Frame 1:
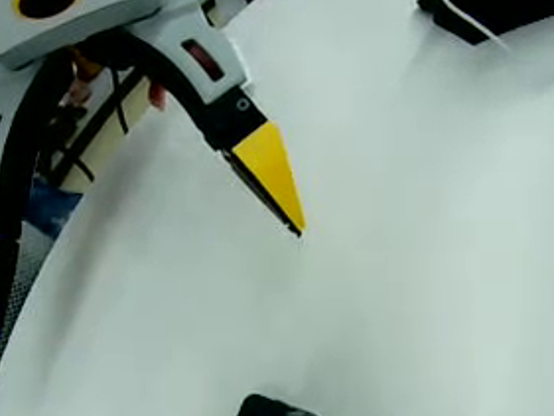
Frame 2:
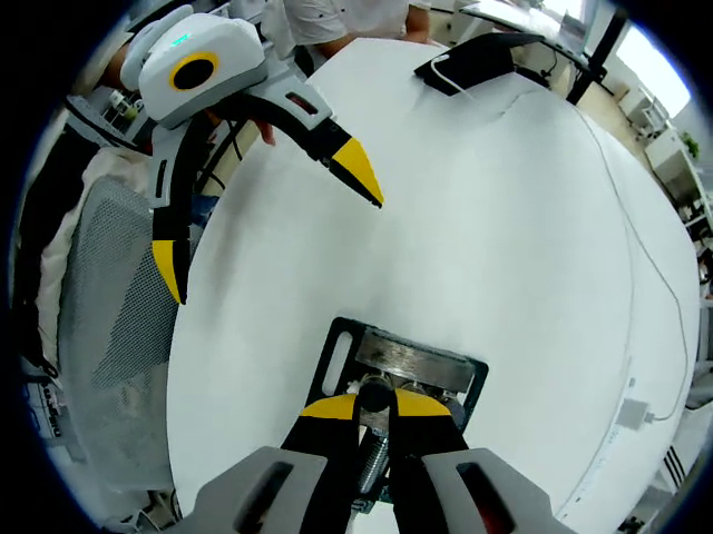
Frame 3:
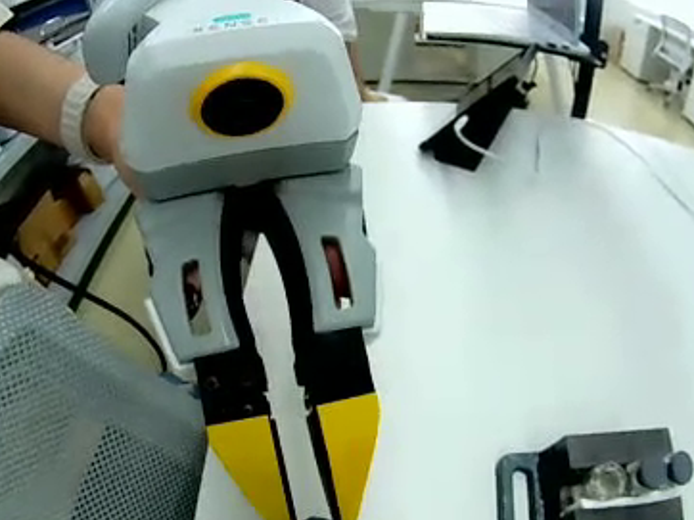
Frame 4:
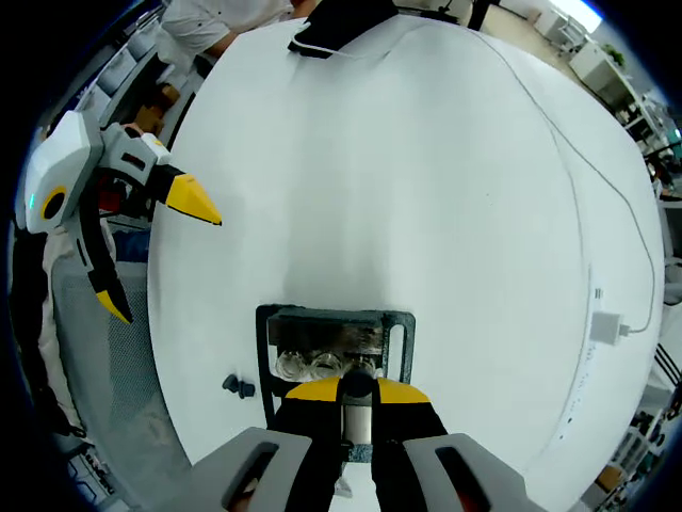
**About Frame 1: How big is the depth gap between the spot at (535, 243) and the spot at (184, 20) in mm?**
28 millimetres

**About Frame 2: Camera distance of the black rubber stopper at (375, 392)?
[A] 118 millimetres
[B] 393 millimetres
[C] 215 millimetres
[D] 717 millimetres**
A

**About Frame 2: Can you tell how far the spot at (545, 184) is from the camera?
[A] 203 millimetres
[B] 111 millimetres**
A

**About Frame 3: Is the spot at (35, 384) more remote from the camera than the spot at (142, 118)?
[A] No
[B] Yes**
B

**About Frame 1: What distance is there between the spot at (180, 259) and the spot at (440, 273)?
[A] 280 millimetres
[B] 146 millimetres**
B

